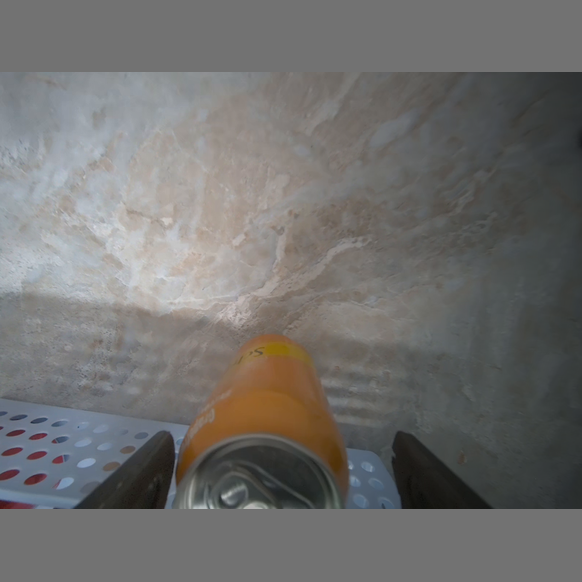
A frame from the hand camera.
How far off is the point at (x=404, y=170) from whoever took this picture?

18.3 cm

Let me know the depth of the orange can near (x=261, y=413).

8.1 cm

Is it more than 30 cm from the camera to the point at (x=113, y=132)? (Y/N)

N

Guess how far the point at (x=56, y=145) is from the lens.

17.8 cm

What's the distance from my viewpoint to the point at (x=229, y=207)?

18.2 cm

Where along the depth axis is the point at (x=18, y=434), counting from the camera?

14.9 cm

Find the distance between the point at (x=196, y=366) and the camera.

18.7 cm

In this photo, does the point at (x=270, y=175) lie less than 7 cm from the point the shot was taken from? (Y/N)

N

